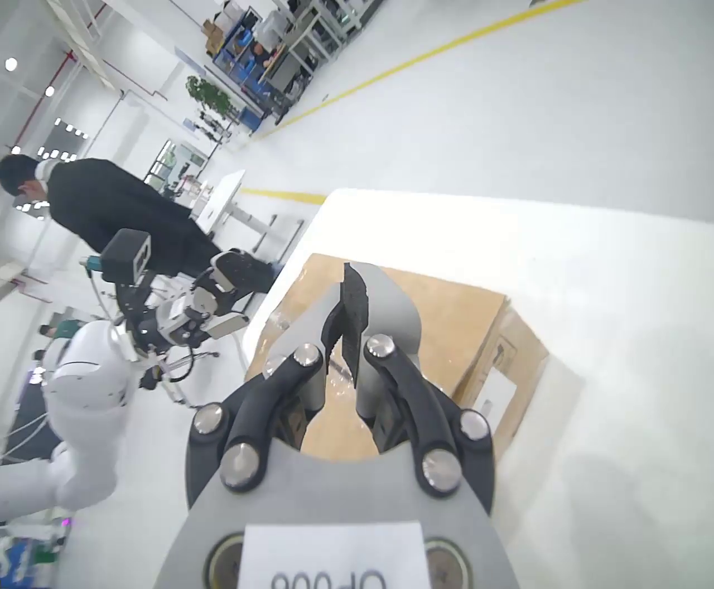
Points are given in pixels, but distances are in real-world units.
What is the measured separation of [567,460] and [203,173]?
724.5 cm

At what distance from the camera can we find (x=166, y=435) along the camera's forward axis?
2562 millimetres

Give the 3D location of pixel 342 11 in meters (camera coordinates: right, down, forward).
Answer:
(-0.091, -3.937, 3.593)

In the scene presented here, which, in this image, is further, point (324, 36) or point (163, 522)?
point (324, 36)

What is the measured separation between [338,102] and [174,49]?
401.0 cm

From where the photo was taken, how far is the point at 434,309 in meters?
0.232

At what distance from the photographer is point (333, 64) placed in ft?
13.144

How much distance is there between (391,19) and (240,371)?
13.904ft

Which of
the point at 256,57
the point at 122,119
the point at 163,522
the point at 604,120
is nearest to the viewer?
the point at 604,120

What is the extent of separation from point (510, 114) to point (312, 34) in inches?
166.52

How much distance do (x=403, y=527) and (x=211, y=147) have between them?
7591 millimetres

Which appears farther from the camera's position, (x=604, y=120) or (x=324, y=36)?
(x=324, y=36)

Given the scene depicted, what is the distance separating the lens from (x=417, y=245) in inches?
19.93

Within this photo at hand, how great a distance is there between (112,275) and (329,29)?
5189mm

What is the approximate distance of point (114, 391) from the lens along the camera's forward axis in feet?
1.100

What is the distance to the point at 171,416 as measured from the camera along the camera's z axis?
2.683 m

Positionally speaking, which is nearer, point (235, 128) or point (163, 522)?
point (163, 522)

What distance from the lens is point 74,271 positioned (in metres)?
4.749

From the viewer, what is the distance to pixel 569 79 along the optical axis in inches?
43.03

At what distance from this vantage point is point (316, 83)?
423.1cm

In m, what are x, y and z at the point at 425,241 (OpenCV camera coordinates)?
(0.141, -0.081, 0.495)

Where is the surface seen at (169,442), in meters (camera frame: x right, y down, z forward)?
(-1.718, 1.506, 2.469)

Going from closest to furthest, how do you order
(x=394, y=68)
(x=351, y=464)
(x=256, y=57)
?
(x=351, y=464), (x=394, y=68), (x=256, y=57)
